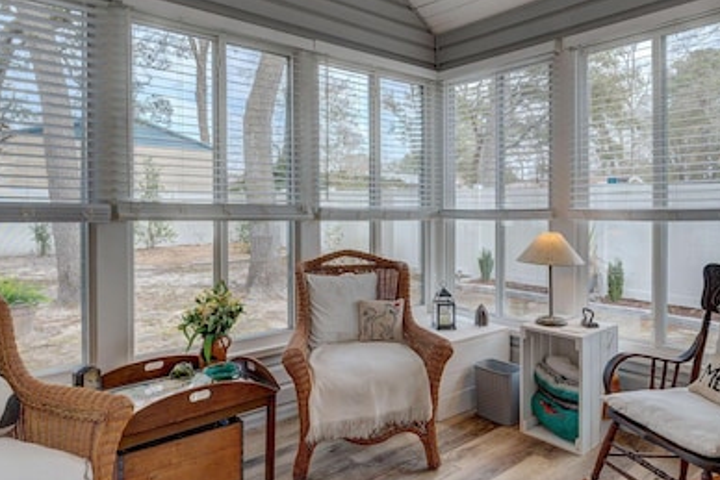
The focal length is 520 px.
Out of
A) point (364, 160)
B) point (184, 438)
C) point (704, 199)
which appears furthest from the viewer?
point (364, 160)

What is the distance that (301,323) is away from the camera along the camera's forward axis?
9.97ft

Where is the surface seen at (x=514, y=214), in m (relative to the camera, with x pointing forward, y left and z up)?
(3.85, -1.17, 0.20)

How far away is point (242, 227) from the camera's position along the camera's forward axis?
338cm

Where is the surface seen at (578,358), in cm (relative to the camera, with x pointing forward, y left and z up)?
(309, -131, -71)

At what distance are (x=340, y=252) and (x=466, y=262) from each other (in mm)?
1416

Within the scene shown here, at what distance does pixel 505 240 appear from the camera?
13.3 feet

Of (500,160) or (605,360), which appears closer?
(605,360)

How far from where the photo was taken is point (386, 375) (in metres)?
2.70

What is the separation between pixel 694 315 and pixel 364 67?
278 cm

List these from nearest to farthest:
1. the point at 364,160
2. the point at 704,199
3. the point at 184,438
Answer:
the point at 184,438
the point at 704,199
the point at 364,160

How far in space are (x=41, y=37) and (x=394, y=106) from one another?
2.44 meters

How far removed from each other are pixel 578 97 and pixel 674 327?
5.27ft

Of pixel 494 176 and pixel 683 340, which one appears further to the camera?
pixel 494 176

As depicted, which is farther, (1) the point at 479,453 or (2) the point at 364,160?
(2) the point at 364,160

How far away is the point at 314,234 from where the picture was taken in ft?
12.0

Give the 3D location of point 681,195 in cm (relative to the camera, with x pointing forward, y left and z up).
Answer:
(301, -191, 27)

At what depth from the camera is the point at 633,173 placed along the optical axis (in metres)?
3.22

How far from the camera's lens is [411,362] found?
111 inches

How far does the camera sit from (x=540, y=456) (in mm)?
2921

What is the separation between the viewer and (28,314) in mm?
2699

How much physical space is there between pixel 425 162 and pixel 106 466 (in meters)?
3.21

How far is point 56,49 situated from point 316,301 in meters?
1.90
